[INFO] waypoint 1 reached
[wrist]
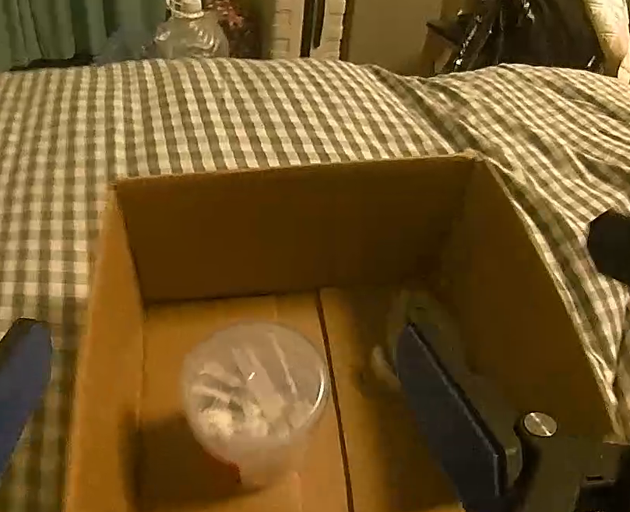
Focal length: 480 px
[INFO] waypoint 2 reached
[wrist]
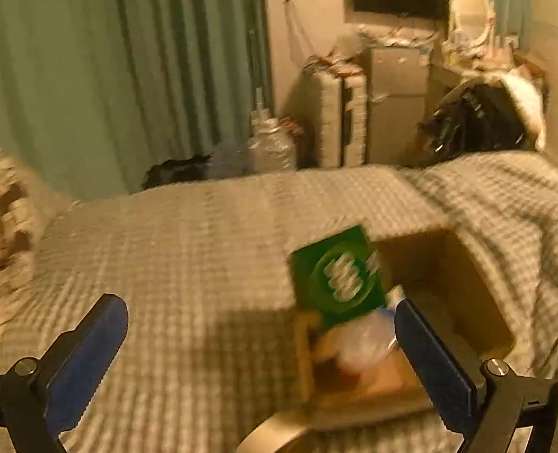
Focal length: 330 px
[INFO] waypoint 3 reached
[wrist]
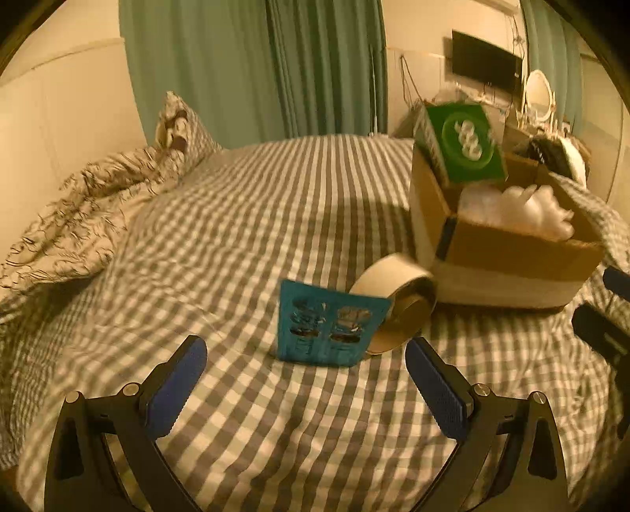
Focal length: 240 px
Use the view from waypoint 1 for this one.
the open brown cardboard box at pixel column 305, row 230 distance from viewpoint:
29.0 cm
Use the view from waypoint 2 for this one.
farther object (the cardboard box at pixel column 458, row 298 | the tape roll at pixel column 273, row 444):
the cardboard box
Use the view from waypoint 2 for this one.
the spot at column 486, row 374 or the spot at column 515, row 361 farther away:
the spot at column 515, row 361
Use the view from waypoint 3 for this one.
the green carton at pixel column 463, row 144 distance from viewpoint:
17.9 cm
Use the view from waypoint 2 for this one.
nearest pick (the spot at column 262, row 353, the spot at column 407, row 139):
the spot at column 262, row 353
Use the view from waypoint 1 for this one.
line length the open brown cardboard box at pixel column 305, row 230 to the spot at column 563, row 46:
116.2 cm
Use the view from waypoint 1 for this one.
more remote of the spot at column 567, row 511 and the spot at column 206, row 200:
the spot at column 206, row 200
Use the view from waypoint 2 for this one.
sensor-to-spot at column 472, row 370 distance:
6.9 cm
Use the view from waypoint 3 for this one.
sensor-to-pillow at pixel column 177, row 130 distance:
39.0 cm
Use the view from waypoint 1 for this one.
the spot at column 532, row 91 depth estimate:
57.2 cm
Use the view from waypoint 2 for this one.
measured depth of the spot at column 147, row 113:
202.3 cm
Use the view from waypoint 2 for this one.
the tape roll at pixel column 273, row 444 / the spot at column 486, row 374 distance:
24.5 cm
